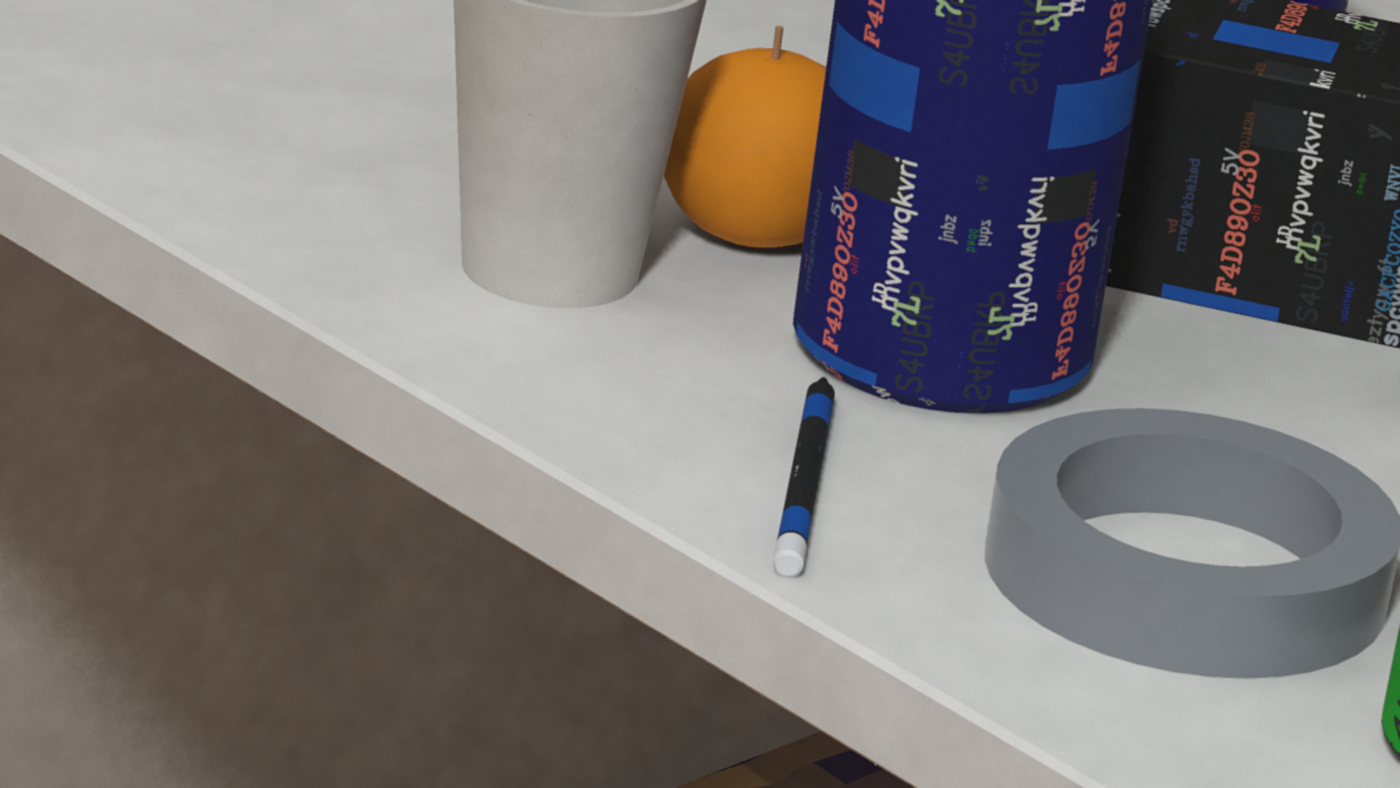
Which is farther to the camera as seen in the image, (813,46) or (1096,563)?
(813,46)

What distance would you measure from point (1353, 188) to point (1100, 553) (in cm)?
22.8

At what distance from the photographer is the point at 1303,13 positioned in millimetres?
1381

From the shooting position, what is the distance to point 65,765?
1.98 m

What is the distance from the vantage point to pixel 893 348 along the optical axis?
4.147ft

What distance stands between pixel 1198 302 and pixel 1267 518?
153mm

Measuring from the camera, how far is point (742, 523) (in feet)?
3.93

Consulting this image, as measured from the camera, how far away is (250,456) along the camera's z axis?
1.99 metres

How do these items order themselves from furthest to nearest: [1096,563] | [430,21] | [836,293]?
1. [430,21]
2. [836,293]
3. [1096,563]

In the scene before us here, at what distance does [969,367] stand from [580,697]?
97.6cm

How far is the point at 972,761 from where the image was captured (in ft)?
3.68

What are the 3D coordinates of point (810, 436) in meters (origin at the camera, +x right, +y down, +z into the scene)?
(0.030, 0.012, 1.232)

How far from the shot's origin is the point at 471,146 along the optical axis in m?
1.30

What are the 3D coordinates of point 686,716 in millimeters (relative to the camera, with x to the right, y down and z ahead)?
(-7, 164, 2282)

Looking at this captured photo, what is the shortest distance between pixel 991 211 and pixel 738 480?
0.341 ft

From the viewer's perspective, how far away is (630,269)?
4.323 ft

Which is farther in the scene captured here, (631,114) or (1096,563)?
(631,114)

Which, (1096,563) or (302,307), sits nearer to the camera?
(1096,563)

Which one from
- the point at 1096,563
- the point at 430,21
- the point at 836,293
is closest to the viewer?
the point at 1096,563

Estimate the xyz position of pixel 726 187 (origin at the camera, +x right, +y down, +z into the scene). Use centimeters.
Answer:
(0.8, -6.1, 133.6)

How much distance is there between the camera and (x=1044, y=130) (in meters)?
1.23

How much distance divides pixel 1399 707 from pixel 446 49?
1.618 feet

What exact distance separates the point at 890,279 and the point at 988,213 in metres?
0.04
